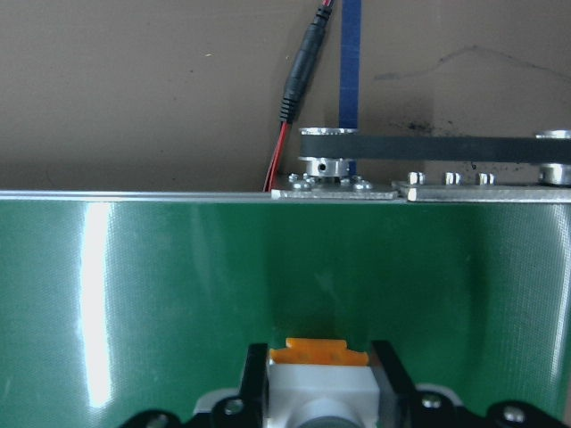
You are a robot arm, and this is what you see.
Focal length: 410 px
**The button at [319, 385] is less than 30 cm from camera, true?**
Yes.

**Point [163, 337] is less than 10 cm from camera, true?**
No.

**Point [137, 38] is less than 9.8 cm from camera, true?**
No.

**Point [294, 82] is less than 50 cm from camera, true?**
Yes.

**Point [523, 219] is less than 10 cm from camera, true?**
No.

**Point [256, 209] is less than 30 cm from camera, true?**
Yes.

